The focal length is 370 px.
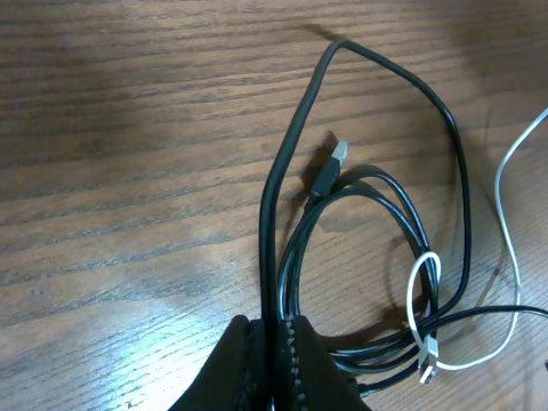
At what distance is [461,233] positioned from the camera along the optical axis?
0.840 feet

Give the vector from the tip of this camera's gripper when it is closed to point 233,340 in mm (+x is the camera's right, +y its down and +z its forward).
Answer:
(-7, -6, -19)

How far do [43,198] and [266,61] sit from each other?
12.2cm

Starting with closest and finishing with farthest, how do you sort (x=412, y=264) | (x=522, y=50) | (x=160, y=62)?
(x=160, y=62) → (x=412, y=264) → (x=522, y=50)

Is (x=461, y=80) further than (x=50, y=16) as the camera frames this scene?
Yes

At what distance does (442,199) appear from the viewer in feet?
0.812

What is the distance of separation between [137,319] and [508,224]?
0.267 meters

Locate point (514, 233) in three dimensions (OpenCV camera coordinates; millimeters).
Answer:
(184, 21, 283)

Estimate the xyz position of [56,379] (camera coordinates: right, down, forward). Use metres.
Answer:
(-0.088, 0.071, 0.148)

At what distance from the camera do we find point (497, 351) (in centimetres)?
26.9

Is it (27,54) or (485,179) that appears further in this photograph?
(485,179)

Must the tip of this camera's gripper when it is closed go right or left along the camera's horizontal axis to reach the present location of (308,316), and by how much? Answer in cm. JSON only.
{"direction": "right", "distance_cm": 2.1}

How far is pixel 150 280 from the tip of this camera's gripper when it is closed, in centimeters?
8.8

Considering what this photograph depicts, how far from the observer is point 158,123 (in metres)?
0.167

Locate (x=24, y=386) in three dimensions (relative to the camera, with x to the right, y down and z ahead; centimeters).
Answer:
(-9.8, 7.1, 14.3)

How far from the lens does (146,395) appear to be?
164mm

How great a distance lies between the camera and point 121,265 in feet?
0.523

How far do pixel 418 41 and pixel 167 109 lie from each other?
17.0 centimetres

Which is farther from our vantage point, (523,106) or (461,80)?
(523,106)

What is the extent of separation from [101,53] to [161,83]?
2.7 centimetres

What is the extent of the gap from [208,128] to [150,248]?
2.44 inches

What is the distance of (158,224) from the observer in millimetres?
166

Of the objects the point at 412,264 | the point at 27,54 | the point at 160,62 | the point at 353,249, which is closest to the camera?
the point at 27,54

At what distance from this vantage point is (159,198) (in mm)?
167

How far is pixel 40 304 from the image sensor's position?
0.479 ft

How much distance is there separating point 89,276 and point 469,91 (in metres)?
0.264

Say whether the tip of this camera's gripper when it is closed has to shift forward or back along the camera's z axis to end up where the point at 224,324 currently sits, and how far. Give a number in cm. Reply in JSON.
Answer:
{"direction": "forward", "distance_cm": 8.5}
